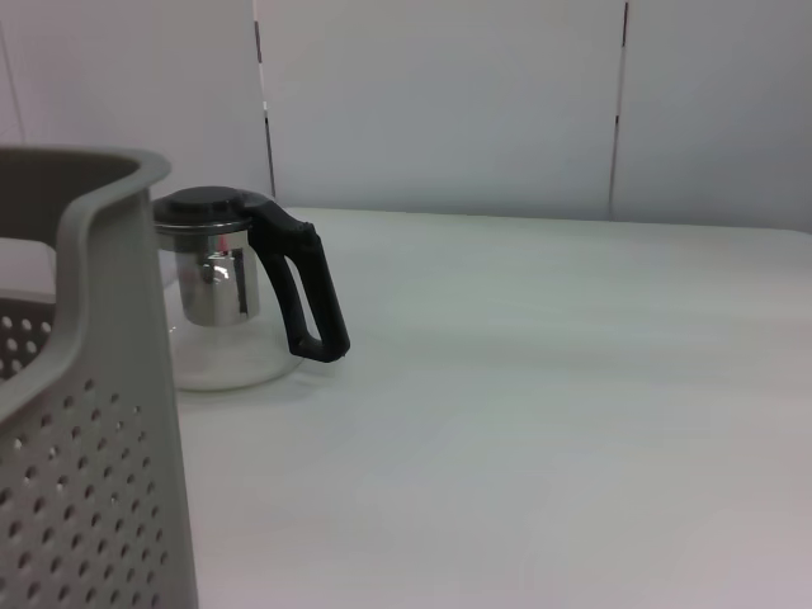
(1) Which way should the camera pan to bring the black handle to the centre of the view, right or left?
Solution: Left
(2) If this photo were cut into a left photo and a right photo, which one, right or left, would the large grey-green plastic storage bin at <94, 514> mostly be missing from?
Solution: Right
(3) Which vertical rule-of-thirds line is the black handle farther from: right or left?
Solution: Right
